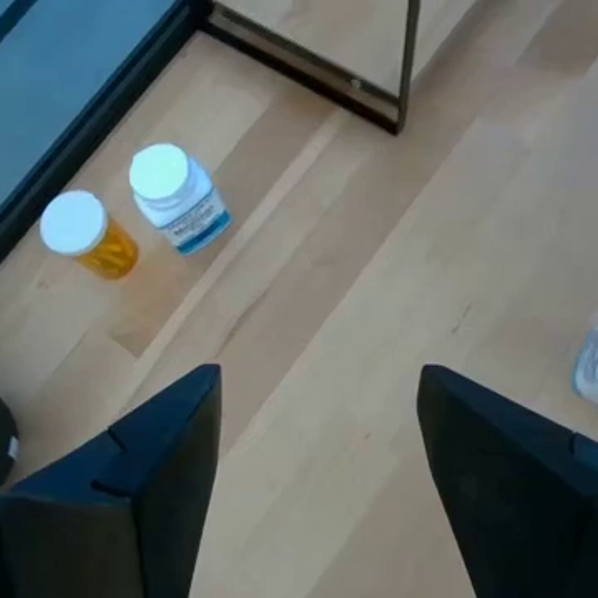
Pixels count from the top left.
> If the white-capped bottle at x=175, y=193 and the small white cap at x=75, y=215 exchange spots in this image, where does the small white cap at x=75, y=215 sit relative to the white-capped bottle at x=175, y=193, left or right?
Right.
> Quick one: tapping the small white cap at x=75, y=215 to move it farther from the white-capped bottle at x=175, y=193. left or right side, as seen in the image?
Right.
